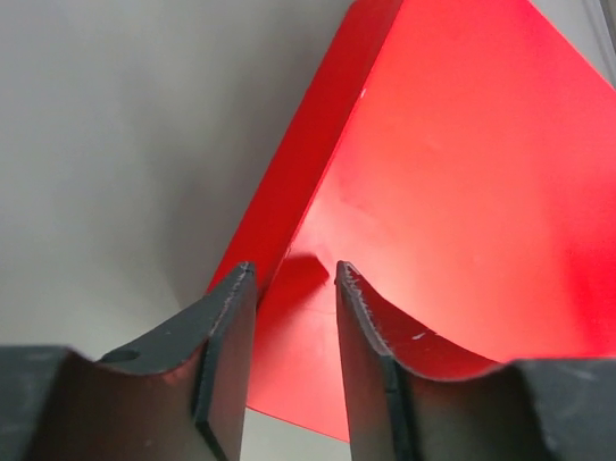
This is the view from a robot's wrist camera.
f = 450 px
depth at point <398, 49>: 158 millimeters
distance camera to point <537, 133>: 194 millimeters
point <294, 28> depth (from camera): 212 millimeters
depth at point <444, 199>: 172 millimeters
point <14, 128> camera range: 161 millimeters
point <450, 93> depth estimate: 170 millimeters
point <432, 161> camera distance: 168 millimeters
